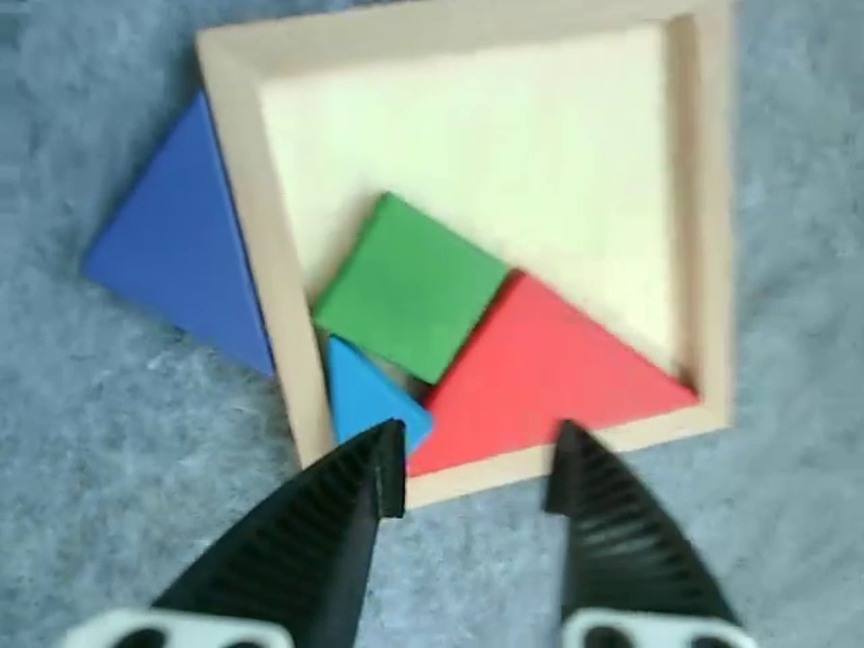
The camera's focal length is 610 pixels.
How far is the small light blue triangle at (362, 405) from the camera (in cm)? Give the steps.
Actual span ≈ 2.0 cm
Opposite edges: (335, 437), (388, 376)
Span in the image = √((388 − 335)² + (437 − 376)²) = 81 px
Distance = focal length × actual span / span in the image = 610 × 2.0 / 81 = 15.1 cm
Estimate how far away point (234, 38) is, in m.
0.12
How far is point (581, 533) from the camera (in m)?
0.09
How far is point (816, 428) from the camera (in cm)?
19.7
